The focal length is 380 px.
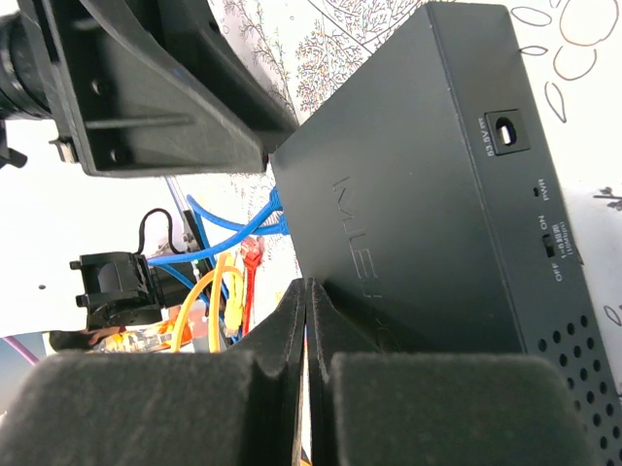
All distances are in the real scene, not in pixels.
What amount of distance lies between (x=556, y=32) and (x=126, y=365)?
0.097 metres

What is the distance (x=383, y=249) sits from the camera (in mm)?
108

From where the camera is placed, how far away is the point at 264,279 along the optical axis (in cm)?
29.4

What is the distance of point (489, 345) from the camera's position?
3.22 inches

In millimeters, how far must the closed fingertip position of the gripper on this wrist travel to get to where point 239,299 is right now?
217

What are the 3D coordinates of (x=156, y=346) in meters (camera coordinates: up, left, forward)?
(-0.198, 0.281, 0.692)

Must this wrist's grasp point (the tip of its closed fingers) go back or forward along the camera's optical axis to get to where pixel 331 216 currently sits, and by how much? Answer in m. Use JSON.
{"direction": "back", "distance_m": 0.020}

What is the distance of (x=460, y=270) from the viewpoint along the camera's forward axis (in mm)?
85

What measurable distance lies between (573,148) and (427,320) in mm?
51

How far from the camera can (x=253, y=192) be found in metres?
0.268

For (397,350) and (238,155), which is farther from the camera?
(238,155)

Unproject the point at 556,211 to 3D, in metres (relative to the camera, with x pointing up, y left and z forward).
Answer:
(0.006, -0.054, 0.083)

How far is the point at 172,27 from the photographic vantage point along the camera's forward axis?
0.607ft

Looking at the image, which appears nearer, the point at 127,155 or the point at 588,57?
the point at 588,57

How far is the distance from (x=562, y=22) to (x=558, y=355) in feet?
0.224

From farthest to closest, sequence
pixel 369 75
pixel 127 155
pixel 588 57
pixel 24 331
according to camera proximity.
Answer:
1. pixel 24 331
2. pixel 127 155
3. pixel 369 75
4. pixel 588 57

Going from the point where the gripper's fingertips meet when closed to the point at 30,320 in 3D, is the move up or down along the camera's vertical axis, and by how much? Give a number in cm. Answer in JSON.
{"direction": "down", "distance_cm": 6.5}

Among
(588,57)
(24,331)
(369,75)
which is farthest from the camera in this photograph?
(24,331)

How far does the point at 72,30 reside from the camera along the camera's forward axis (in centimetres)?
15.1

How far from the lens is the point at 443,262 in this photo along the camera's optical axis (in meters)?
0.089

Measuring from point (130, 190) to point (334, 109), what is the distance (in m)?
0.693

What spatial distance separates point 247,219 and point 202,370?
0.267 metres

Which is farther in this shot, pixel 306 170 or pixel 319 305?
pixel 306 170

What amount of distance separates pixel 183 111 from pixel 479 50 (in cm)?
12.0

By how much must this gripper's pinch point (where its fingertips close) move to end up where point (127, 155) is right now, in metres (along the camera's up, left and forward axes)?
(0.057, 0.084, 0.027)

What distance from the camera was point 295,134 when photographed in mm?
139

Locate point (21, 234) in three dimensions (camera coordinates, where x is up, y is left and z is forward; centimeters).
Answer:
(0.5, 49.5, 64.5)
